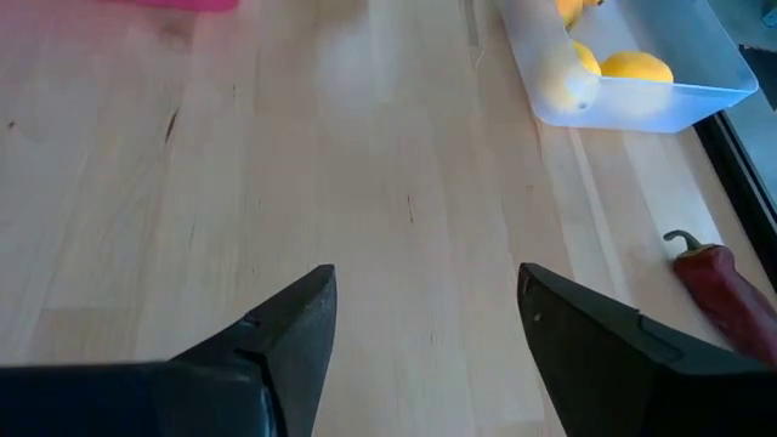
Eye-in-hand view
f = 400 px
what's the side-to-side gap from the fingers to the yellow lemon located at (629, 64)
Compared with the fingertips, the yellow lemon located at (629, 64) sits off to the side by 7.9 in to the right.
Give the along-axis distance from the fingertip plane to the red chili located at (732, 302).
Projected onto the approach axis, the distance from the fingertips to the red chili located at (732, 302) comes to 5.7 in.
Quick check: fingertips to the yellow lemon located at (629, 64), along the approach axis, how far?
Looking down the gripper's axis, the fingertips are behind the yellow lemon located at (629, 64) by 10.7 in.
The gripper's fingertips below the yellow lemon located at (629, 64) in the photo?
Yes.
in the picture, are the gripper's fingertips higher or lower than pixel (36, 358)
In the picture, the gripper's fingertips appear higher than pixel (36, 358).
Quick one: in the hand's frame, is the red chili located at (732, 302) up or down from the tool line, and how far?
The up/down offset of the red chili located at (732, 302) from the tool axis, in gripper coordinates, is 3.9 in down.
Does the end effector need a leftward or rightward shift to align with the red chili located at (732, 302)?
Aligning the TCP with the red chili located at (732, 302) requires a shift to the right.
